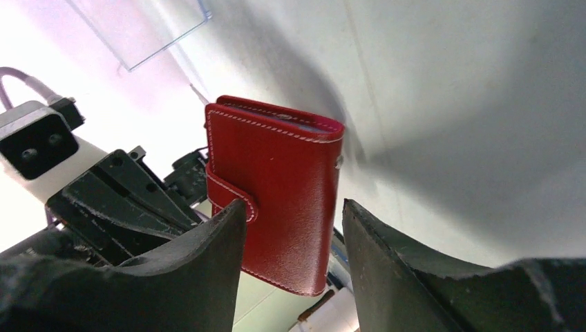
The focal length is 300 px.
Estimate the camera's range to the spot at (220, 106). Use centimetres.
approximately 14.7 cm

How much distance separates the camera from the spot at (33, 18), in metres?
approximately 0.562 m

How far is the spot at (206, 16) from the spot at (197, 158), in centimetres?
approximately 34.7 cm

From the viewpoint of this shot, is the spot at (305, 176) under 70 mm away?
nope

